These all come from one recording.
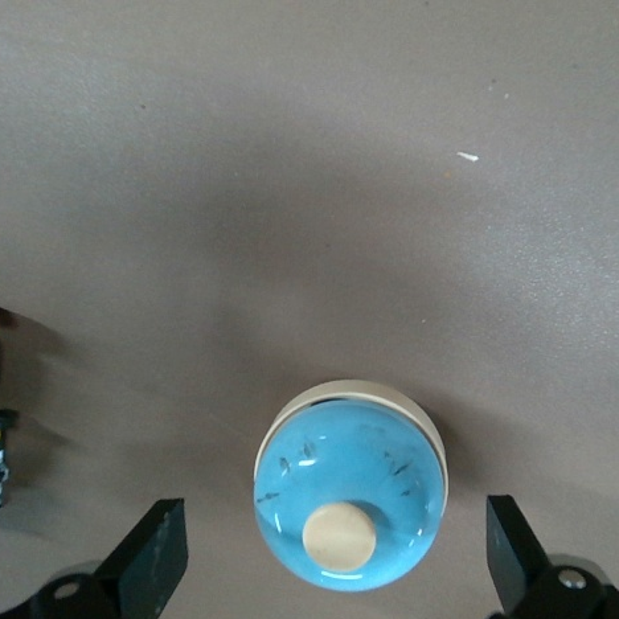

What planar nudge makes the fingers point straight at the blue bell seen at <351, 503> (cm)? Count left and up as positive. (-0.6, 1.2)
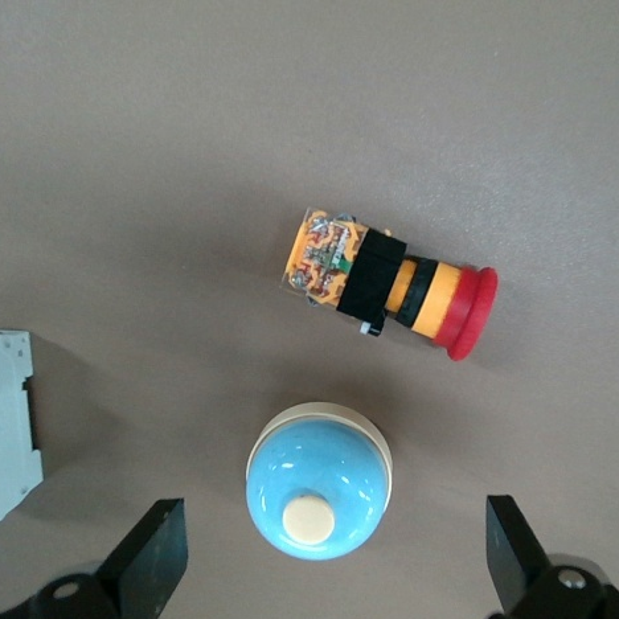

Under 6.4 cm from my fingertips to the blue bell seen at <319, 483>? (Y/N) Y.
